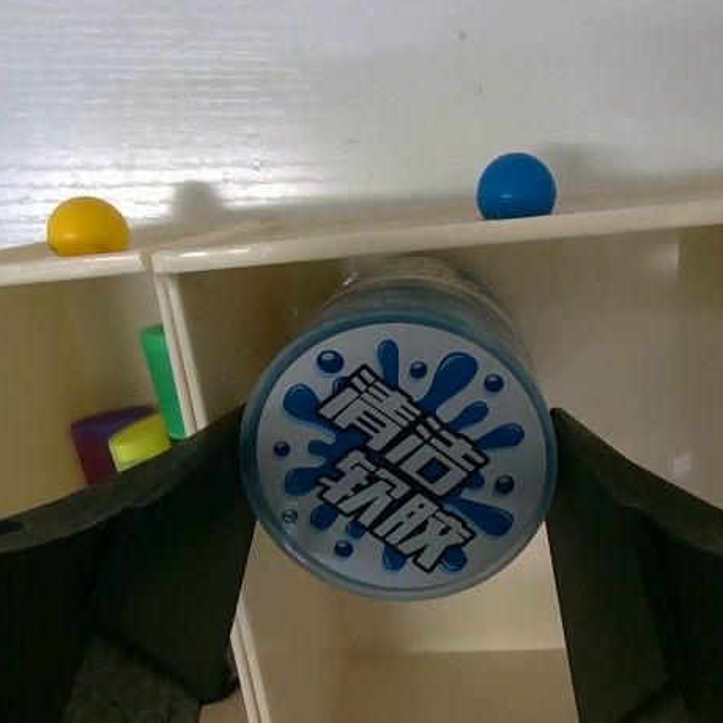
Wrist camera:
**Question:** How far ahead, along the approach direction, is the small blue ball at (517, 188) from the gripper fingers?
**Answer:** approximately 0.039 m

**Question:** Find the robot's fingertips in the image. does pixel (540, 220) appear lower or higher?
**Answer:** higher

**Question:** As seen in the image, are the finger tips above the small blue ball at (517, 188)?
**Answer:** no

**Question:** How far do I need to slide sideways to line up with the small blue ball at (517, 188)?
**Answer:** right 0.027 m

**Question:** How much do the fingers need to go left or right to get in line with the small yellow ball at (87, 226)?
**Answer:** left 0.078 m

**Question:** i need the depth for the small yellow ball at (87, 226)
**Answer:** approximately 0.151 m

